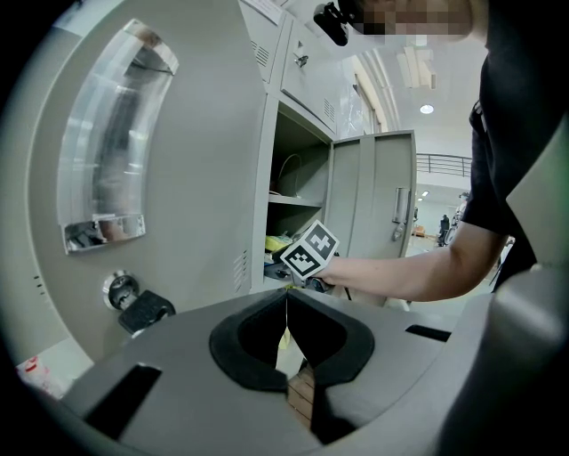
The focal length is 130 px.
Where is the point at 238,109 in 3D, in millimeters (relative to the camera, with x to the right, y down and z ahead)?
(-76, -189, 170)

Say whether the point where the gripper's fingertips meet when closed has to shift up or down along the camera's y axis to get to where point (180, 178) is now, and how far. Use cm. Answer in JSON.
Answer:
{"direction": "up", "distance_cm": 11.1}

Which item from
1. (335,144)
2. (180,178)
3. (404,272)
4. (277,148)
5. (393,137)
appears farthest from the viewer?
(277,148)

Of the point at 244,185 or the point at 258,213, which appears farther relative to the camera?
the point at 258,213

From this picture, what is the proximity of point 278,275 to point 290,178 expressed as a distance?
46.8 centimetres

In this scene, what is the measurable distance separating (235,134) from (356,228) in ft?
1.249

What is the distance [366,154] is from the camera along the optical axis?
32.6 cm

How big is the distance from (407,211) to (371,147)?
0.666 ft

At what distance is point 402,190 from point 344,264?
24.9cm

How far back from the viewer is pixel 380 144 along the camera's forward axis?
29.7cm

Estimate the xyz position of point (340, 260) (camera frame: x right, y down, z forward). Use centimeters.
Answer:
(11.3, 7.0, 26.1)

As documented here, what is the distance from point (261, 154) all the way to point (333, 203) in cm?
29.2

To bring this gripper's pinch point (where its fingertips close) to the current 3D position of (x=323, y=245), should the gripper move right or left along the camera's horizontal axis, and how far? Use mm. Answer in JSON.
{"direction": "right", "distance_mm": 58}

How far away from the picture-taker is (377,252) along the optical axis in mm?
333

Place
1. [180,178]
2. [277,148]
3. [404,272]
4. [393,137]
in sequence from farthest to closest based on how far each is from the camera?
[277,148] > [393,137] > [404,272] > [180,178]

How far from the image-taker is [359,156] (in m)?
0.346

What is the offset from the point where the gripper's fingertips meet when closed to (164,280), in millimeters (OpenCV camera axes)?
(-160, 15, 18)

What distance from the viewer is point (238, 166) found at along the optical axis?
0.201 metres

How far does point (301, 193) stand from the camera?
57.5 centimetres

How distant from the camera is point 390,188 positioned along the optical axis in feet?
0.975

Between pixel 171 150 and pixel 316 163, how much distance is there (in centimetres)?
49.2

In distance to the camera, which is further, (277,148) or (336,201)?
(277,148)

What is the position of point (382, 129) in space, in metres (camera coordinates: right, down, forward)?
(3.610, -3.629, 3.711)

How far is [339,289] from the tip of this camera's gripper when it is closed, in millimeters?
416

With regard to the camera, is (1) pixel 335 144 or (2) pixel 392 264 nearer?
(2) pixel 392 264

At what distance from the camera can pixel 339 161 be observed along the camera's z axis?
0.402 meters

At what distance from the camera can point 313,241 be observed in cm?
22.7
